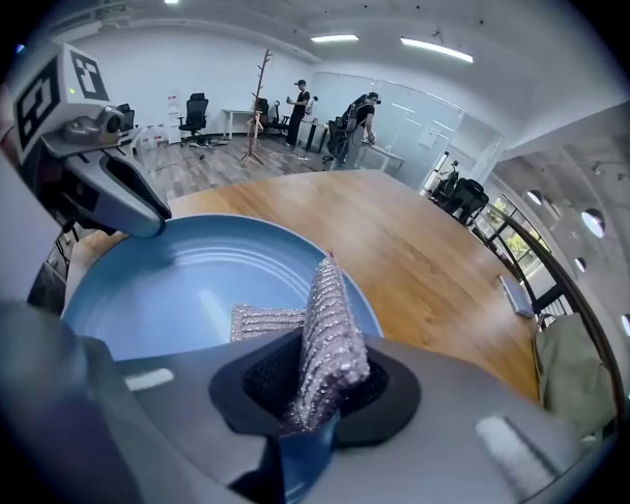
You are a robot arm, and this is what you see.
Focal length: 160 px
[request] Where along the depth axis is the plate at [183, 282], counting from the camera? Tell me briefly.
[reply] 4.6 inches from the camera.
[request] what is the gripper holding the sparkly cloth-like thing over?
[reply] it's holding it over the blue plate.
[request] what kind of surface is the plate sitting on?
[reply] it's on a wooden table.
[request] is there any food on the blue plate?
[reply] no, there's no food on it.
